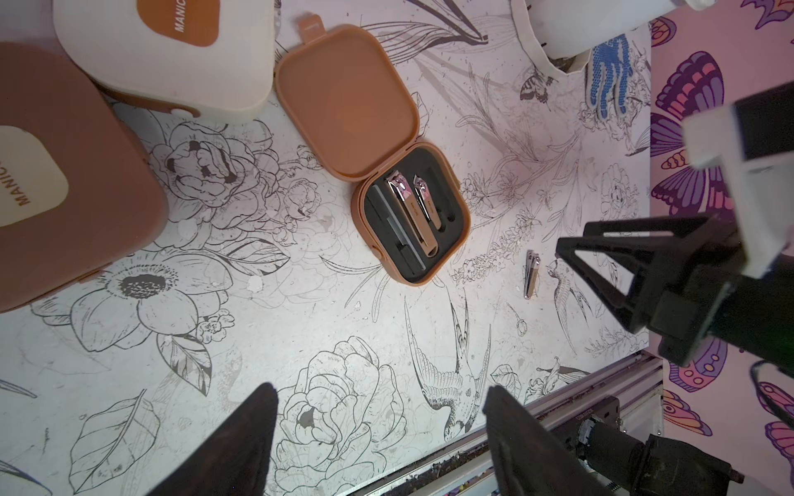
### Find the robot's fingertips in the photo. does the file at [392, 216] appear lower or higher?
higher

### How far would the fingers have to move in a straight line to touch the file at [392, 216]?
0.173 meters

